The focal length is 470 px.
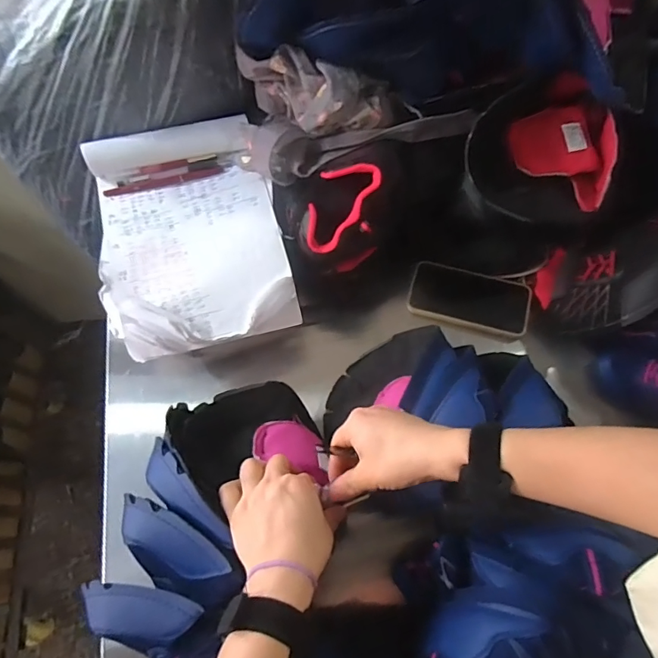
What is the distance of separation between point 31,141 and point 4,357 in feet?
2.246

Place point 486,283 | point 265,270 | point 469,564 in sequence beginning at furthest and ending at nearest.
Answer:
point 486,283, point 265,270, point 469,564

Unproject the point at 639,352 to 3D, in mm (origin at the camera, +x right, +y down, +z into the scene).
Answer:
(391, 31, 551)

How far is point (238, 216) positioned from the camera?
580mm

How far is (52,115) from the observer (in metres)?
0.573

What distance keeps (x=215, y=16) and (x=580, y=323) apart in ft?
1.758

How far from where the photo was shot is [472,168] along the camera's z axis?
52.6cm

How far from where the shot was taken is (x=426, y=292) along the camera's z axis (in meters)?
0.634

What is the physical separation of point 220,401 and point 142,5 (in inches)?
15.27

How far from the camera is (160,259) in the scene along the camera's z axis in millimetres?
561

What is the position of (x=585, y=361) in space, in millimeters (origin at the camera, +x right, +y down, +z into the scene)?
(333, 44, 574)

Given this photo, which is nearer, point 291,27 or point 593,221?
point 291,27

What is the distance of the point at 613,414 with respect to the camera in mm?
553

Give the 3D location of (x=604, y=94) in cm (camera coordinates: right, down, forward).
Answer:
(29.5, -24.7, 49.7)

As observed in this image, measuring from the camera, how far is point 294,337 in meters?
0.688

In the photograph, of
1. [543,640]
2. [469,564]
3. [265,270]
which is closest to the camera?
[543,640]

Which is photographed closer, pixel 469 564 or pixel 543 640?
pixel 543 640

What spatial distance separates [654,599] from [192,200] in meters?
0.585

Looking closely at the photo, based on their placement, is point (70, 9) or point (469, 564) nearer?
point (469, 564)

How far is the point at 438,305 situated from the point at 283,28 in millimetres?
358

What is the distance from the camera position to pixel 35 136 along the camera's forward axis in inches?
23.36

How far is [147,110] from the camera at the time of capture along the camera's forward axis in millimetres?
573

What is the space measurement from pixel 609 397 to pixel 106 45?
27.01 inches
